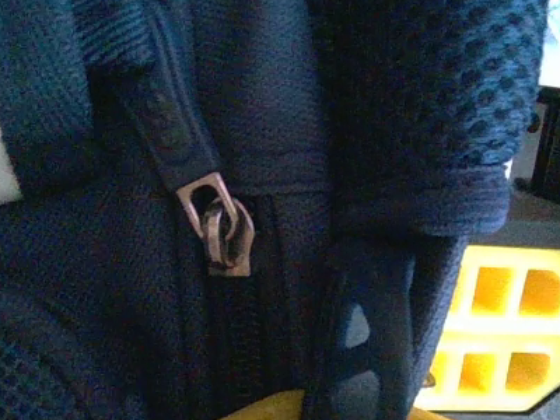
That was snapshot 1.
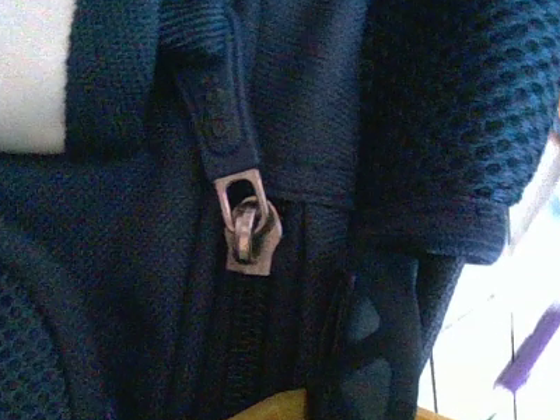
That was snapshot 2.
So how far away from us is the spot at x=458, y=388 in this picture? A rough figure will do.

~38 centimeters

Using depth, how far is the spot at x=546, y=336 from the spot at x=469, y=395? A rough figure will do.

~10 centimeters

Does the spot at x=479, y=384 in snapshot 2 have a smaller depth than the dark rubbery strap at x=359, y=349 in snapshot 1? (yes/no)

no

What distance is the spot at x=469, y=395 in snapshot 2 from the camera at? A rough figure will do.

~39 centimeters

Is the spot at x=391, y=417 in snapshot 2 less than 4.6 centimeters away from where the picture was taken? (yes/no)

no

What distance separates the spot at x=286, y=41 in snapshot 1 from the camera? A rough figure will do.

~10 centimeters

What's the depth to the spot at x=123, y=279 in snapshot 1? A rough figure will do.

~10 centimeters

